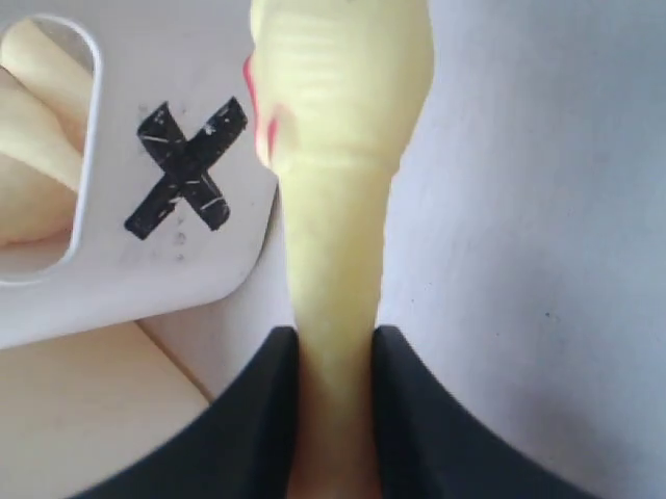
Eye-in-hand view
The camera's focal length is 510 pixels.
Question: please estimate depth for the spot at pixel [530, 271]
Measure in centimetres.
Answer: 16.1

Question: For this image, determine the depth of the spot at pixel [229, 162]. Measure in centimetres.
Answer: 20.1

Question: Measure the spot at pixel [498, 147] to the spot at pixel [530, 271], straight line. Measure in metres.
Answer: 0.041

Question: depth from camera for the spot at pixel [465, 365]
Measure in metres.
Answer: 0.176

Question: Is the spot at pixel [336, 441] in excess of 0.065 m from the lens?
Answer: Yes.

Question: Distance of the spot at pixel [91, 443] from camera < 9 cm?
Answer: No.

